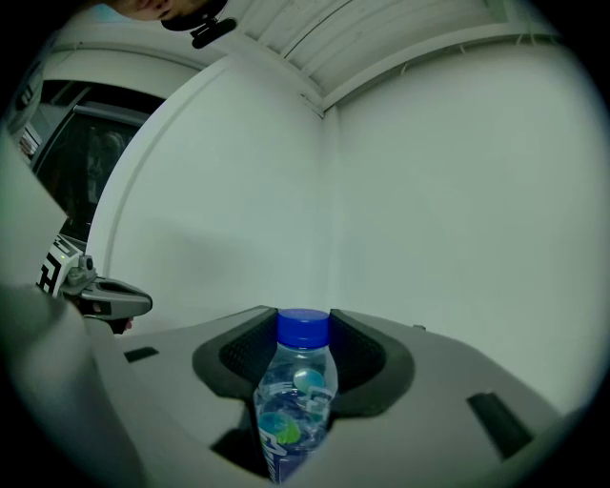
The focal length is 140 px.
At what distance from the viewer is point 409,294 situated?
19.00 inches

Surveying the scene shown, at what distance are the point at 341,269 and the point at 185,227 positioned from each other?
727 millimetres

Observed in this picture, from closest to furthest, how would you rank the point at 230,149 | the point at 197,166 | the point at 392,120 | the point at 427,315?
1. the point at 427,315
2. the point at 197,166
3. the point at 230,149
4. the point at 392,120

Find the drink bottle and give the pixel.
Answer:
(294, 396)

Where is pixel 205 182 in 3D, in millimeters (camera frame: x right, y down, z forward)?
(-413, -242, 504)

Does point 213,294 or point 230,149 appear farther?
point 230,149

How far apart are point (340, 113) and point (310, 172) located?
0.768 metres

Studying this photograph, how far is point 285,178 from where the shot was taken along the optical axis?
0.782m

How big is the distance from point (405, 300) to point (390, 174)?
606 millimetres

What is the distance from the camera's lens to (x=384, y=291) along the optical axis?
22.00 inches

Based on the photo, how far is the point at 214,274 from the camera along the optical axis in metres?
0.501

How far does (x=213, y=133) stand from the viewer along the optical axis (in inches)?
20.60

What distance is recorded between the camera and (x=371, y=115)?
0.798 m

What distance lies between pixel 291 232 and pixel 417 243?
602 mm

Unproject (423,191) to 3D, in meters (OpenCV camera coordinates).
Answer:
(0.526, -0.221, 0.513)

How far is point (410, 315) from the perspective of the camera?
1.493 feet

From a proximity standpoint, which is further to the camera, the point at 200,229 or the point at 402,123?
the point at 402,123

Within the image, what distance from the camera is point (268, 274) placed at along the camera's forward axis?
653mm
